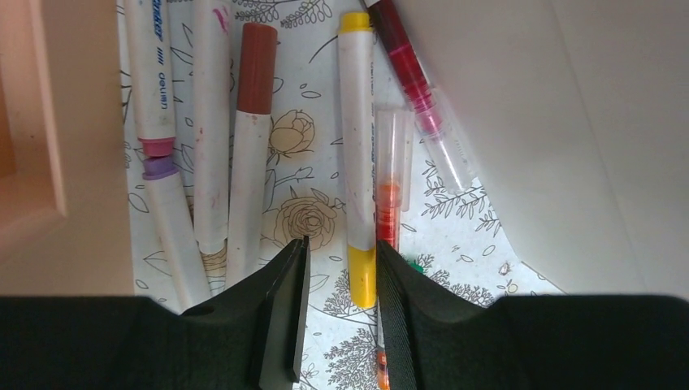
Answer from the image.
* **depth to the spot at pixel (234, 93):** 132 millimetres
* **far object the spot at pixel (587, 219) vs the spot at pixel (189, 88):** the spot at pixel (189, 88)
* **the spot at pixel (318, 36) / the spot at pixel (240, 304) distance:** 101 millimetres
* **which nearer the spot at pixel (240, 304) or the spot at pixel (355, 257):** the spot at pixel (240, 304)
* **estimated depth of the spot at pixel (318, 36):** 131 millimetres
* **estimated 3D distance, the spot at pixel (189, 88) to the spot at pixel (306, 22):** 50 millimetres
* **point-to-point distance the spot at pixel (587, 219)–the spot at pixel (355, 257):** 87 millimetres
